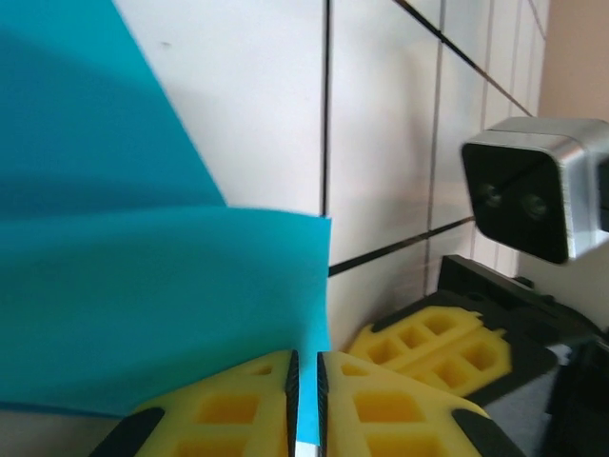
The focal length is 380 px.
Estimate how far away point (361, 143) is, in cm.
13.5
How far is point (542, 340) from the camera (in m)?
0.118
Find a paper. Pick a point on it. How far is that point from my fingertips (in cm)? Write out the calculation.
Where the fingertips would meet: pixel (308, 367), depth ≈ 9.4 cm
Paper: pixel (127, 307), depth ≈ 6.3 cm
Ahead = object depth - fingertip depth = 6.3 - 9.4 = -3.1 cm
Right of the fingertips ≈ -3.1 cm
Down from the fingertips ≈ -2.1 cm
Straight-line distance = √(ahead² + right² + down²) = √((-3.1)² + (-3.1)² + (-2.1)²) = 4.9 cm
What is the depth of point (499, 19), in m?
0.276
